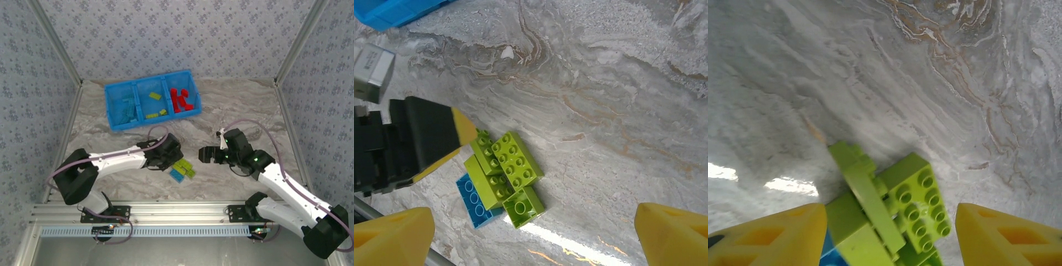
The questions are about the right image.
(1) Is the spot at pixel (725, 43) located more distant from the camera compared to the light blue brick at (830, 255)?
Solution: no
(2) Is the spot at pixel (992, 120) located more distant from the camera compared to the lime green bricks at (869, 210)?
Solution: yes
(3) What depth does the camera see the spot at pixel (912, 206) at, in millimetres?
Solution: about 132 millimetres
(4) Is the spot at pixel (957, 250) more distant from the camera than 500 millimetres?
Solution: no
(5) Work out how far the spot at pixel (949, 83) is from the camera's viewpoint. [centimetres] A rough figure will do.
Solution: about 14 centimetres
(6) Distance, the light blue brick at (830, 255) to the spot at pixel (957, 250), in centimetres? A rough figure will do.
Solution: about 14 centimetres
